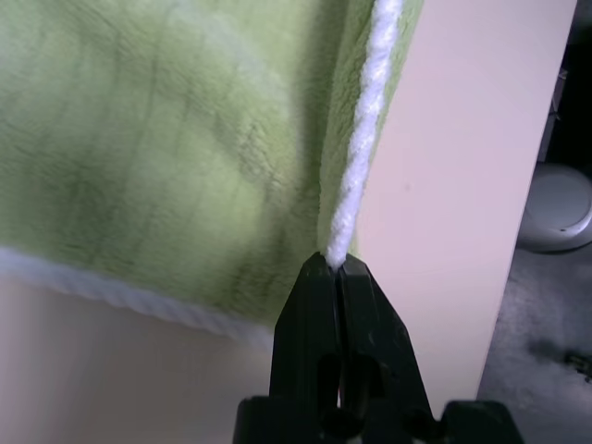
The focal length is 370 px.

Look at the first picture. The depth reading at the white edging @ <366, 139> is 10.9 centimetres.
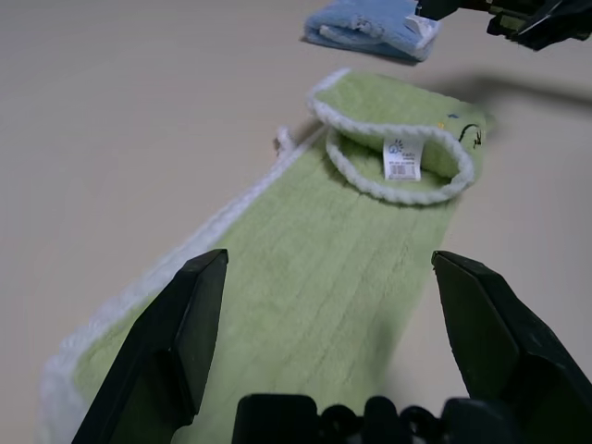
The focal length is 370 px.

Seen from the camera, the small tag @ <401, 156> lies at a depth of 23.7 centimetres.
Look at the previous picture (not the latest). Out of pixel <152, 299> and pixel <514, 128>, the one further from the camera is pixel <514, 128>.
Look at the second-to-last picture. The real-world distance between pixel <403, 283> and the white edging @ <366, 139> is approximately 9.2 centimetres.
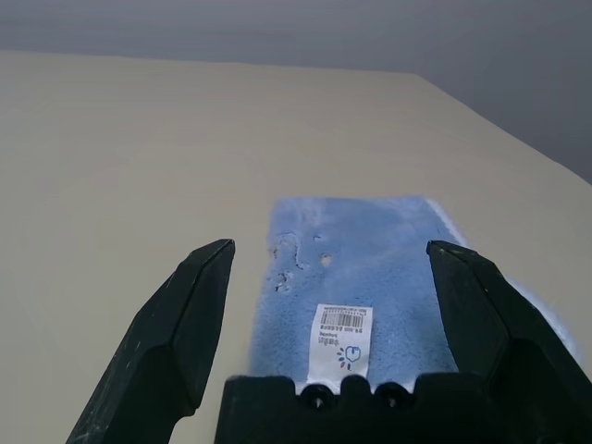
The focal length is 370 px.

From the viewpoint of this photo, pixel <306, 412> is 6.1 centimetres away.
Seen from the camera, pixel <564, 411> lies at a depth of 6.5 centimetres.
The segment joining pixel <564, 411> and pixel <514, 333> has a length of 1.5 centimetres.
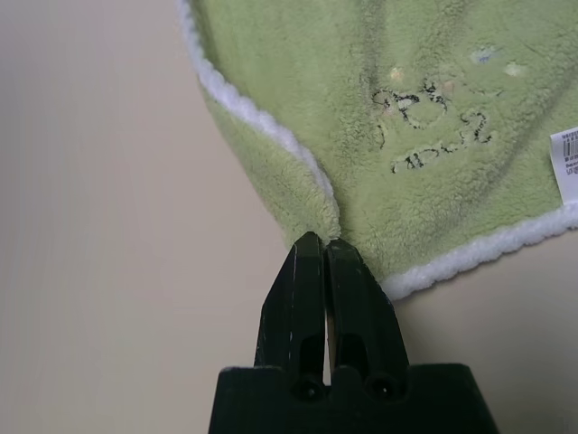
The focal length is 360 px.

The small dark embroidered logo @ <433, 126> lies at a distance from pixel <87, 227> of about 15.7 centimetres.
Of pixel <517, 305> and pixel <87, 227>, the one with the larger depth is pixel <87, 227>.
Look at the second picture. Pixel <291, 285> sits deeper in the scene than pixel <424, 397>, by 3.2 centimetres.
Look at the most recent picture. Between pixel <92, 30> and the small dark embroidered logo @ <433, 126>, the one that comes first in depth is the small dark embroidered logo @ <433, 126>.
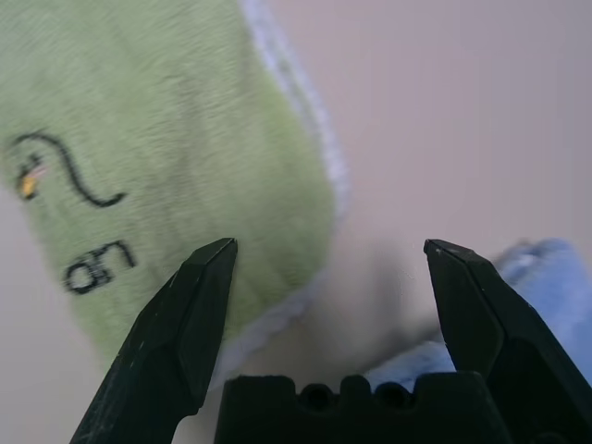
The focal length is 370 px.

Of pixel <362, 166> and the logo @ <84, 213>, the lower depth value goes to the logo @ <84, 213>.
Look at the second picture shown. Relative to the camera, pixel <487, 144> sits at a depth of 28.6 centimetres.
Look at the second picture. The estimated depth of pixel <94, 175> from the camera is 23.1 centimetres.
